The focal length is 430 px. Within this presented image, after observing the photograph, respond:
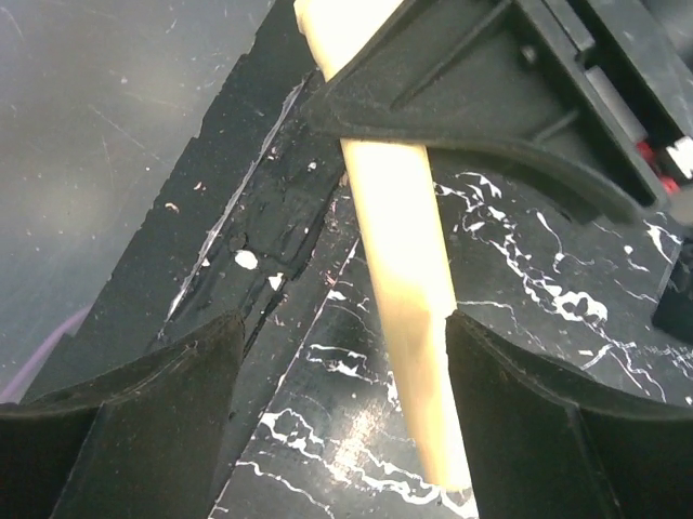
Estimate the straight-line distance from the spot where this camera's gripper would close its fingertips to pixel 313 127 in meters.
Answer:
0.073

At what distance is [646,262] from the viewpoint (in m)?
0.339

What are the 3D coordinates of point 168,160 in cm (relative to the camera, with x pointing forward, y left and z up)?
(33.4, 14.1, 8.2)

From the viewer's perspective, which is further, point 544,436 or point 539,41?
point 539,41

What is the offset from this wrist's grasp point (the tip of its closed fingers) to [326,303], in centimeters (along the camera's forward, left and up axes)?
(17.9, 1.4, -1.1)

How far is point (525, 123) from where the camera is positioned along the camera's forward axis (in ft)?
0.439

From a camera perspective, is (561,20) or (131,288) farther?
(131,288)

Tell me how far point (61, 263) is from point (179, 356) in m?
0.291

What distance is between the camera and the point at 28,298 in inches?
12.64

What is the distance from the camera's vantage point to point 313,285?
0.333 m

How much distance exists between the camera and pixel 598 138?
0.122 m

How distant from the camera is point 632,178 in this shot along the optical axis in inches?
4.66

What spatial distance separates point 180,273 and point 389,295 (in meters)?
0.213

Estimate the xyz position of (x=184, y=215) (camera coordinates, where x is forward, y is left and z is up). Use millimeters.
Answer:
(330, 127, 38)

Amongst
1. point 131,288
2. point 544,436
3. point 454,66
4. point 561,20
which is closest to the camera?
point 544,436

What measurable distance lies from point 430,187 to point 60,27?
35.9 cm

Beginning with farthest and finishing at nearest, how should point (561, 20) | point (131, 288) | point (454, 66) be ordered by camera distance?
point (131, 288) → point (454, 66) → point (561, 20)

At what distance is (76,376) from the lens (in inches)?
12.44

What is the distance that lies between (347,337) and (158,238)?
6.49 inches

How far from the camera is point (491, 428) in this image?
10.1 centimetres

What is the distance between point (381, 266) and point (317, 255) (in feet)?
0.564

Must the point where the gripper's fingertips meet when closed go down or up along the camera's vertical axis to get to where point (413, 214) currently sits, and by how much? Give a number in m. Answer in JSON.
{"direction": "up", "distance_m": 0.039}

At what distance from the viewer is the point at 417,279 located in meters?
0.165

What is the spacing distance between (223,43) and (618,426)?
380 millimetres

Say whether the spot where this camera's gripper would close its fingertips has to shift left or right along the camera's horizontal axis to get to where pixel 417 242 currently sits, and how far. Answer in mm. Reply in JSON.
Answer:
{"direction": "right", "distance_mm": 29}

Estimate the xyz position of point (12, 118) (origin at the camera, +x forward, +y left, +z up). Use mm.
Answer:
(334, 267, 116)

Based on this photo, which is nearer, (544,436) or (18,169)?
(544,436)
